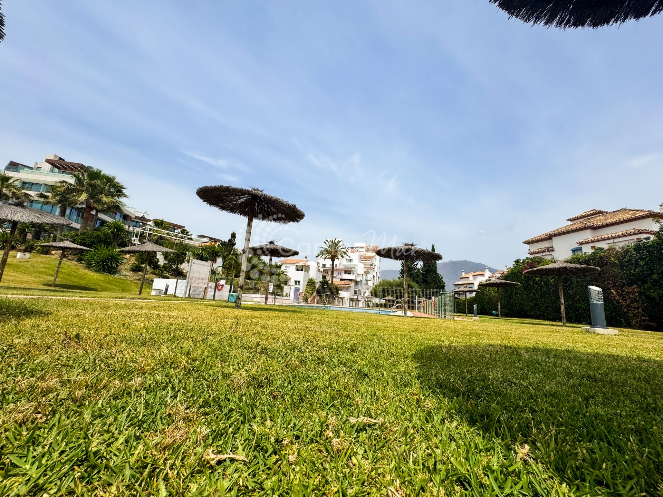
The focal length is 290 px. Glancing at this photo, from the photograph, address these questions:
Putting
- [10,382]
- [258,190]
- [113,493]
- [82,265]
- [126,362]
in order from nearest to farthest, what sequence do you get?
[113,493], [10,382], [126,362], [258,190], [82,265]

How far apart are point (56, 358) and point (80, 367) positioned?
36 centimetres

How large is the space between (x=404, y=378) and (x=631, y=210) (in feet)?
120

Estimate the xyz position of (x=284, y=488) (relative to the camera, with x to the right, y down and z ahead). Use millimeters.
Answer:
(-160, 808, 967)

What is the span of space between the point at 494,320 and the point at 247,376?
1766 cm

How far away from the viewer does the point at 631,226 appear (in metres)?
23.5

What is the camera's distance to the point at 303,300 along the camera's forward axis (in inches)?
1293

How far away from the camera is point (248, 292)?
27516mm

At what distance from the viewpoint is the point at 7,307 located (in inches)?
180

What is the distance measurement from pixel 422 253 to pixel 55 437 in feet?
50.0

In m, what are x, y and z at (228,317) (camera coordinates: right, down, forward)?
(-2.22, 1.47, 6.19)

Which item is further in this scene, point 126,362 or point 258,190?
point 258,190

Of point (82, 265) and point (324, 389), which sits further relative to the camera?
point (82, 265)

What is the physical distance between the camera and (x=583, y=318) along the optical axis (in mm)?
16578

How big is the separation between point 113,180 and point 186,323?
106 feet

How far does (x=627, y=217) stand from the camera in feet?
77.4

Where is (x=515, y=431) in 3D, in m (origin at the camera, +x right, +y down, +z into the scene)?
(0.94, 0.94, 1.47)

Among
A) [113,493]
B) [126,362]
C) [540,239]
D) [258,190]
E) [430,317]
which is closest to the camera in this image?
[113,493]

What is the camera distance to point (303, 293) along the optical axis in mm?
38281

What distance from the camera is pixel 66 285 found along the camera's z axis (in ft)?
53.3

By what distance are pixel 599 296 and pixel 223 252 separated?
127ft

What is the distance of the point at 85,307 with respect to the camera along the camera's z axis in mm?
5691

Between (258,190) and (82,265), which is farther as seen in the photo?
(82,265)
